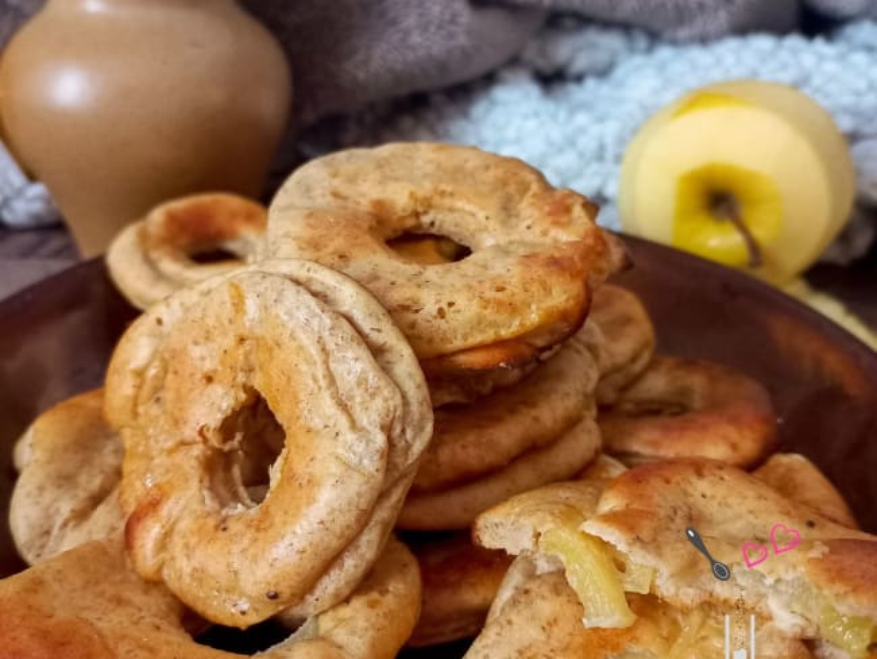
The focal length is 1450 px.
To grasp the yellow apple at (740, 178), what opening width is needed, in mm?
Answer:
about 72 mm
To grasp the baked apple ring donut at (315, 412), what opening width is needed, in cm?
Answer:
about 7.4 cm
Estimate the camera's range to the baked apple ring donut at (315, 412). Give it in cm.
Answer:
about 28.5 cm
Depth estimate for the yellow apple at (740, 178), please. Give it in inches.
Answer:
about 17.6 in
